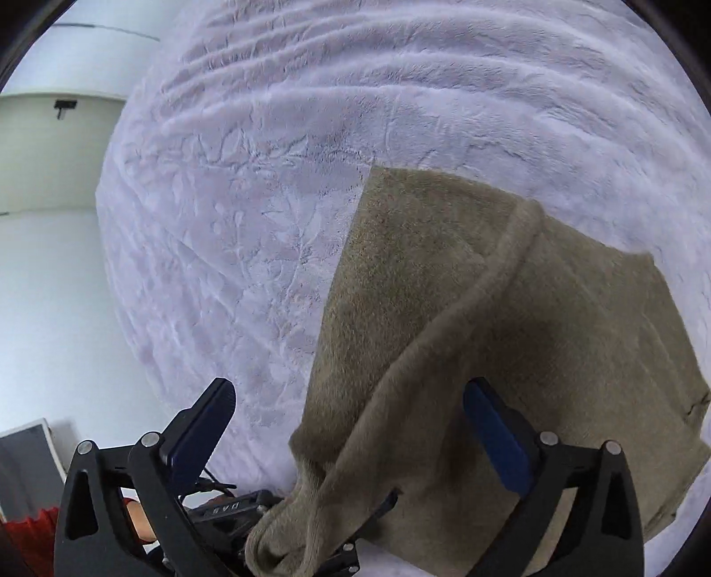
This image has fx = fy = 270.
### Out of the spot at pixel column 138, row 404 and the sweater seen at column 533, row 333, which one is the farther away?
The spot at pixel column 138, row 404

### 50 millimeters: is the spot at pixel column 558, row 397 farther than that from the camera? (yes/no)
Yes

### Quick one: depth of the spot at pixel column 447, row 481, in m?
0.143 meters

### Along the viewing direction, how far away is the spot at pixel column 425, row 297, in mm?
135 millimeters

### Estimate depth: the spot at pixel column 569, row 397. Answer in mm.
116 millimeters

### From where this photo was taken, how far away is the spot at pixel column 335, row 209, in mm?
198 millimeters

